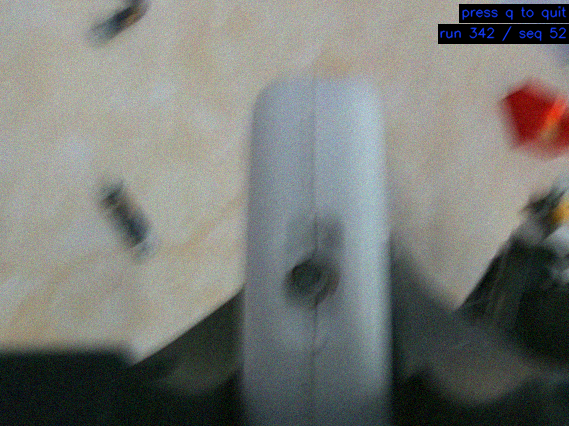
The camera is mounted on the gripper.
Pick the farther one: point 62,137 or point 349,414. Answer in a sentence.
It's point 62,137.

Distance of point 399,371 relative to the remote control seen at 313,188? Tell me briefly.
About 28 millimetres.

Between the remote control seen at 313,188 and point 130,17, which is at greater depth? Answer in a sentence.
Point 130,17 is further away.

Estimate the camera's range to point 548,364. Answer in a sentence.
I'd estimate 322 millimetres.

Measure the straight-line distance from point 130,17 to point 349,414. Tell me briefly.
approx 328 millimetres

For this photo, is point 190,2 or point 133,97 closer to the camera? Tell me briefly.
point 133,97

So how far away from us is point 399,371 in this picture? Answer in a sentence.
Its depth is about 83 millimetres.

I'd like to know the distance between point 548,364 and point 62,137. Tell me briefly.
Around 285 millimetres, point to point.

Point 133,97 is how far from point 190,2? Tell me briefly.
Around 96 millimetres, point to point.

